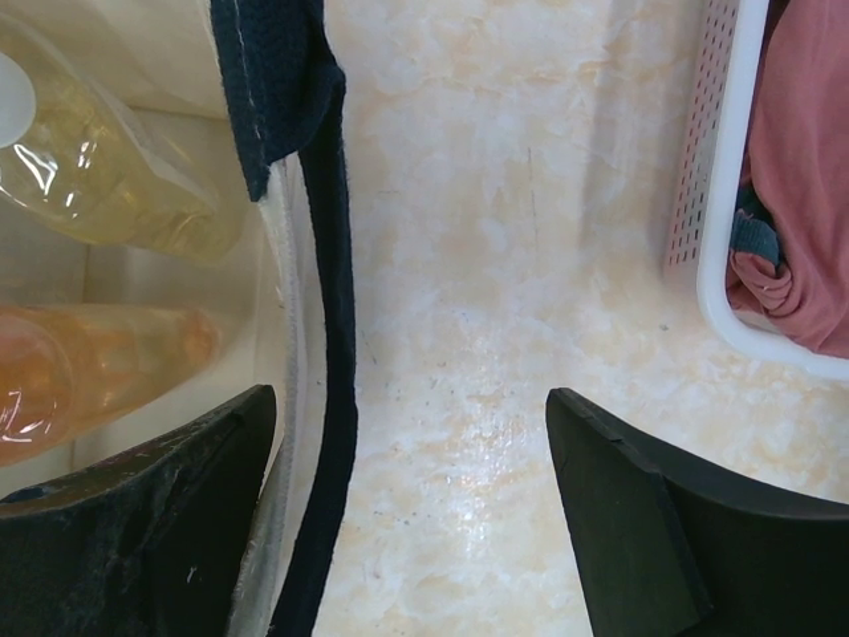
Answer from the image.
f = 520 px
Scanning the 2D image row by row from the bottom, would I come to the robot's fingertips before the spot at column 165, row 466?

No

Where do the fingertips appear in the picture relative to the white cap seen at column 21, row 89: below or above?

Below

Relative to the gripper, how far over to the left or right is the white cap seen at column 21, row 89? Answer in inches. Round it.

Left: 5 in

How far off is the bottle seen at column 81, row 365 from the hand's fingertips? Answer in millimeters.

115 mm

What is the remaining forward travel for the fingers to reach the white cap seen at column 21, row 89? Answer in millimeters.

73 mm

